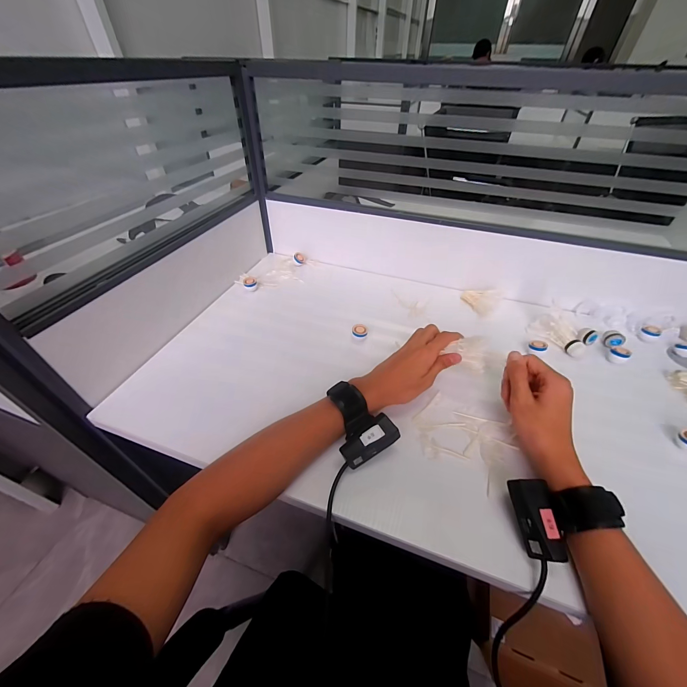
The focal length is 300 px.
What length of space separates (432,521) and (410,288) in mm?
435

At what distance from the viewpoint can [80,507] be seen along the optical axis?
0.991m

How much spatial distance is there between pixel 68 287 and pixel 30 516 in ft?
3.534

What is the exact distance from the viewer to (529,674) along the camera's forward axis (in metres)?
0.703

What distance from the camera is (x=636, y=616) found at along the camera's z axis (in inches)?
9.24

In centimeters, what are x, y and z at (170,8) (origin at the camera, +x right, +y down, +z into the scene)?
(-61.6, -119.3, 106.1)

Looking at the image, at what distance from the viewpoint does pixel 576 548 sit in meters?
0.279

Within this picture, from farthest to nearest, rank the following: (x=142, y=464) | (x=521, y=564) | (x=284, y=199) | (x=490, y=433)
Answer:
(x=284, y=199)
(x=142, y=464)
(x=490, y=433)
(x=521, y=564)

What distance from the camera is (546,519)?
11.20 inches

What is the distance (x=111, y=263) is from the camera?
0.413 metres

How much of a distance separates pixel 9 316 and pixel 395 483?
452 mm

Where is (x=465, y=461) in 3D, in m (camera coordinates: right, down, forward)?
(0.150, 0.145, 0.366)

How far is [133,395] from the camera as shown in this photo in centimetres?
44.9

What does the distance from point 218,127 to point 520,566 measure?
147.2 cm

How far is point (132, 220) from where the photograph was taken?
45.8 cm

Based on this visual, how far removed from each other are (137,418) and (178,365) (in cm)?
9.8

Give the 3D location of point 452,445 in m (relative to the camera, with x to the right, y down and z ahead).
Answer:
(0.139, 0.131, 0.381)

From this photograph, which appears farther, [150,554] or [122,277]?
[122,277]

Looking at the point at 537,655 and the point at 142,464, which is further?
the point at 537,655

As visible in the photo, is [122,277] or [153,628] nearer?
[153,628]

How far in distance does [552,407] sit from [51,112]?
121.3cm

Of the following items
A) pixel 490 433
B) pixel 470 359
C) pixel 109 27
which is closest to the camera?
pixel 490 433

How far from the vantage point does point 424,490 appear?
346 millimetres
